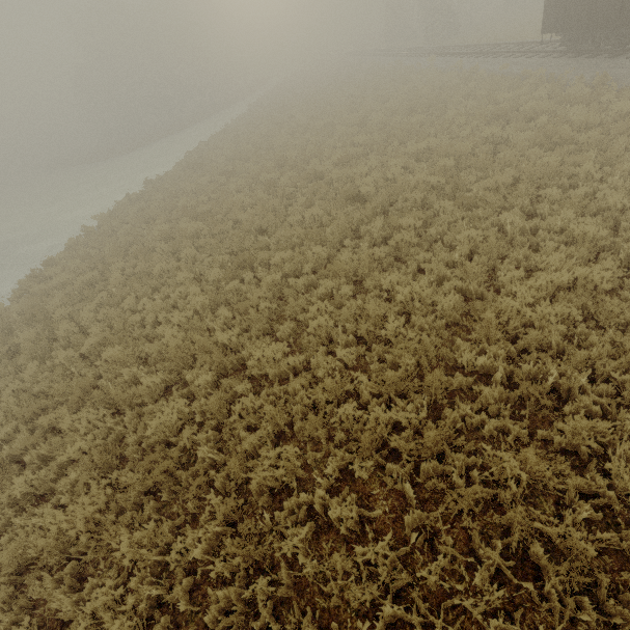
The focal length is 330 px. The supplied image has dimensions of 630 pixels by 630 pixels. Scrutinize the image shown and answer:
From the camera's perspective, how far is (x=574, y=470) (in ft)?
13.6

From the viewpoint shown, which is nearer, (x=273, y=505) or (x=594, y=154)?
(x=273, y=505)

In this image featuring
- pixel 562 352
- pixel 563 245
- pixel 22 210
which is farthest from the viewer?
pixel 22 210

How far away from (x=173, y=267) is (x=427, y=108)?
14799 millimetres

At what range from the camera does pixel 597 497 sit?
3.84 metres

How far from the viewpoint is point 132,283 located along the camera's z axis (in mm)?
11192

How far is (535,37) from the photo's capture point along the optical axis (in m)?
21.4

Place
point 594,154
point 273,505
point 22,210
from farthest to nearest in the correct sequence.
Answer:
point 22,210 > point 594,154 > point 273,505

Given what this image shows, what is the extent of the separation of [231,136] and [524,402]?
1124 inches

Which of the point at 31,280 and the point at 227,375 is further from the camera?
the point at 31,280

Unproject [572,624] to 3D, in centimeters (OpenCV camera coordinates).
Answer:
(249, 299, 327)

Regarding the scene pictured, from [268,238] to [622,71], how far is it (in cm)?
1472

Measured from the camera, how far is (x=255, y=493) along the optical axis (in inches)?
192

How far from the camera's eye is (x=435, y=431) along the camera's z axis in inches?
168

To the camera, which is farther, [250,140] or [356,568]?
[250,140]

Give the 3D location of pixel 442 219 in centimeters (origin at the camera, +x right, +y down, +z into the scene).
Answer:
(336, -252, 869)

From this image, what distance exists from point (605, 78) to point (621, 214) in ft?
30.8

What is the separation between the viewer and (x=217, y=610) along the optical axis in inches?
158

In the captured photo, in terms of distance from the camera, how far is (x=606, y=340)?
16.8ft

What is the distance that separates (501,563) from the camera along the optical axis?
3.45 meters
